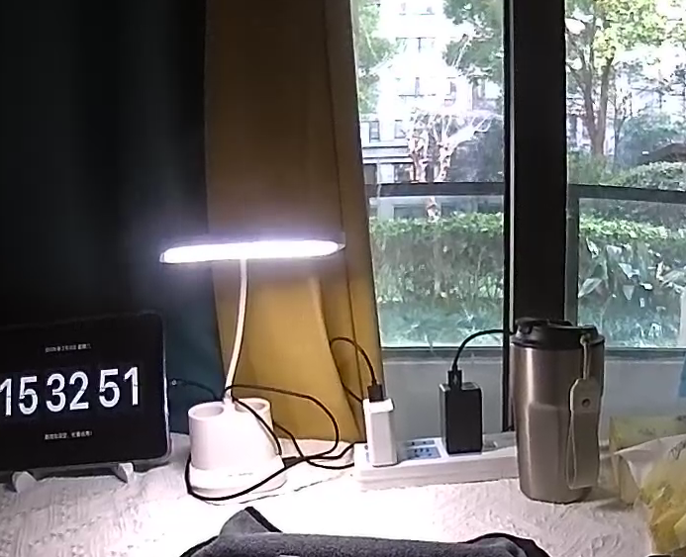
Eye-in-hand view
<question>Check whether the camera can see a power strip.</question>
<answer>yes</answer>
<question>What is the distance between the camera and the point at (335, 311) (cm)? Leave out the unit.</question>
<answer>64.8</answer>
<question>Check which of the point at (682, 153) and the lit desk lamp is farther from the camera.</question>
<answer>point at (682, 153)</answer>
<question>Find a tablet clock. Give the pixel, then the depth in cm.</question>
<answer>(72, 393), 66.7 cm</answer>
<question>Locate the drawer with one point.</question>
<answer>not in this picture</answer>
<question>Find the steel tumbler and give the pixel.</question>
<answer>(557, 411)</answer>
